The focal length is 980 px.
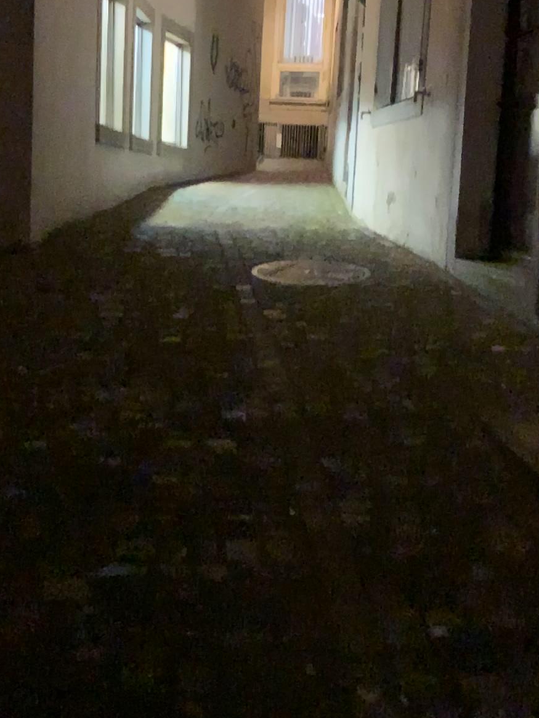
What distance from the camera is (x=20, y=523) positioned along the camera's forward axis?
96.1 inches

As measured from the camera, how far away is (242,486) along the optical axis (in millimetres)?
2736

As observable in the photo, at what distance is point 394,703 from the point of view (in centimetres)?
190

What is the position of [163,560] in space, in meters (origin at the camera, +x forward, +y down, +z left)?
(2.33, 0.47, 0.25)

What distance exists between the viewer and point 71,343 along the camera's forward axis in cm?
411

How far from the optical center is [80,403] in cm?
335

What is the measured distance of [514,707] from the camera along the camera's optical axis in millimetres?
1867

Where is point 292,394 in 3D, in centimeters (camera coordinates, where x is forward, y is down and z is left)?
(353, 13, -8)

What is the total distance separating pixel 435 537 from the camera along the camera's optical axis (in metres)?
2.50

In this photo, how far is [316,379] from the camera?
3.71 metres

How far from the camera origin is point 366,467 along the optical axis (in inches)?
114

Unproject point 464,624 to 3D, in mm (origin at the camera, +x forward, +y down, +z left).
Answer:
(2132, 578, -423)
